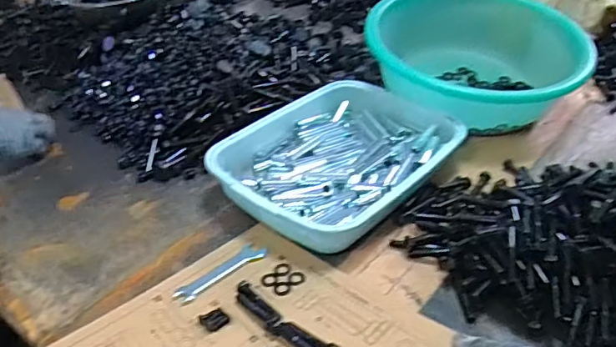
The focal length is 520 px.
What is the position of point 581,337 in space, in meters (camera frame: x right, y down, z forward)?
(0.259, 0.156, 0.496)

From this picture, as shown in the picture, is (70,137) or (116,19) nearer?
(70,137)

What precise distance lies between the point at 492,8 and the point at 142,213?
26.72 inches

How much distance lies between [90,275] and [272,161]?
27.5cm

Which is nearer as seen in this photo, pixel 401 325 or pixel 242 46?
pixel 401 325

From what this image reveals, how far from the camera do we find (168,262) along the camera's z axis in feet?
1.981

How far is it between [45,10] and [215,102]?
1.878 ft

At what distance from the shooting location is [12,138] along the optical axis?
75.9cm

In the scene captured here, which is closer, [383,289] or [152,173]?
[383,289]

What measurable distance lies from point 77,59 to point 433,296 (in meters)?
0.831

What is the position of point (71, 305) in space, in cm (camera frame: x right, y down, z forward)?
(-25.2, 14.1, 55.7)

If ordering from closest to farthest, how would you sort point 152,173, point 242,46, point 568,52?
1. point 152,173
2. point 568,52
3. point 242,46

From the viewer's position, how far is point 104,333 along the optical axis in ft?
1.702

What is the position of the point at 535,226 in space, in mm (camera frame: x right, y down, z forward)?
(227, 53, 521)

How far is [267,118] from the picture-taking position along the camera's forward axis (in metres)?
0.745

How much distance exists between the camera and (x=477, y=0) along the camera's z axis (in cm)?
91.4

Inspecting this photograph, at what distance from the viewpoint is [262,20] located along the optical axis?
125.8 centimetres

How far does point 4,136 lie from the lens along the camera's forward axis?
2.471 feet

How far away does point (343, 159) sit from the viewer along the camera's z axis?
745mm

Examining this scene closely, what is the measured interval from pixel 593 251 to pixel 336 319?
0.827 feet

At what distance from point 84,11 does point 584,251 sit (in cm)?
94.1

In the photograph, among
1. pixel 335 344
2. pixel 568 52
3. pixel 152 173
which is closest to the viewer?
pixel 335 344

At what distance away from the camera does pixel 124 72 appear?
3.011 ft
